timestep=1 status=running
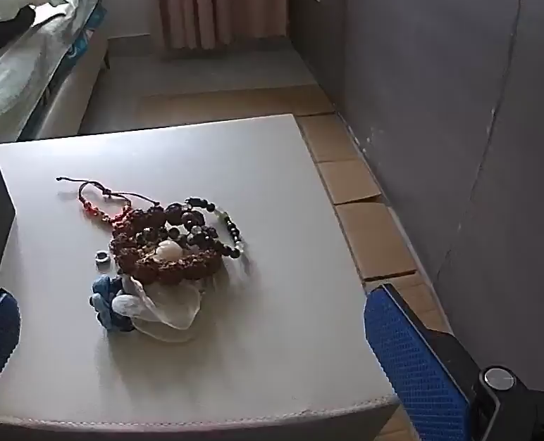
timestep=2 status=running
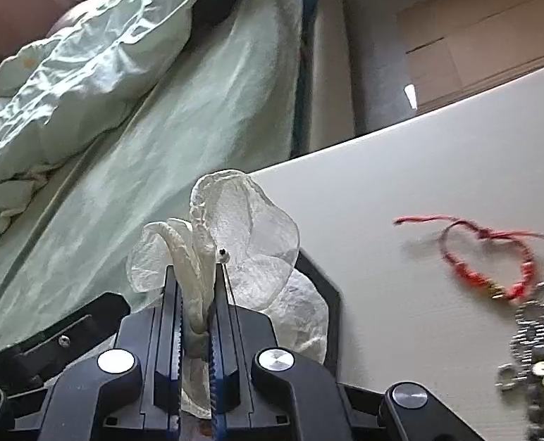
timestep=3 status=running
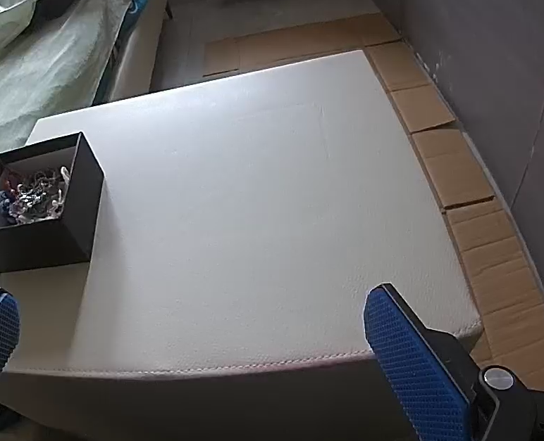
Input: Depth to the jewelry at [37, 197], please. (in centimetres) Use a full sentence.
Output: From the look of it, the jewelry at [37, 197] is 36.4 cm from the camera.
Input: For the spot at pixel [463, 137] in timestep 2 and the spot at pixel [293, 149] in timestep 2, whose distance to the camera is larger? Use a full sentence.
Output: Comparing how far the spot at pixel [463, 137] in timestep 2 and the spot at pixel [293, 149] in timestep 2 are from the camera, the farther is the spot at pixel [293, 149] in timestep 2.
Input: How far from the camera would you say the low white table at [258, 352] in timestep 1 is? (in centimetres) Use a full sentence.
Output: Looking through the camera, the low white table at [258, 352] in timestep 1 is about 28.0 cm away.
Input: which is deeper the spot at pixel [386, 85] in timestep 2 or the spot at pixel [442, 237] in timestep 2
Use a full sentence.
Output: From the camera's viewpoint, the farther of the spot at pixel [386, 85] in timestep 2 and the spot at pixel [442, 237] in timestep 2 is the spot at pixel [386, 85] in timestep 2.
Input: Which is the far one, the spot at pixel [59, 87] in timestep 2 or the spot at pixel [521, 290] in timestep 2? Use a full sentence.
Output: Of the pair the spot at pixel [59, 87] in timestep 2 and the spot at pixel [521, 290] in timestep 2, the one farther out is the spot at pixel [59, 87] in timestep 2.
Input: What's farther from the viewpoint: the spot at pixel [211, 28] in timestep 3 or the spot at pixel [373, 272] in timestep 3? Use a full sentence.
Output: Of the spot at pixel [211, 28] in timestep 3 and the spot at pixel [373, 272] in timestep 3, the one with the larger depth is the spot at pixel [211, 28] in timestep 3.
